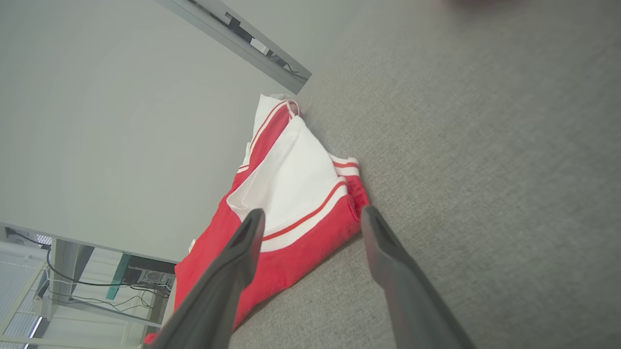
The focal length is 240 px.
real distance pixel (x=533, y=315) to pixel (x=478, y=108): 9.4 cm.
camera-to-pixel (x=533, y=315) distance: 7.8 cm.
pixel (x=246, y=315) depth (from camera): 22.0 cm.
shallower of pixel (x=478, y=108) and pixel (x=431, y=65): Pixel (x=478, y=108).
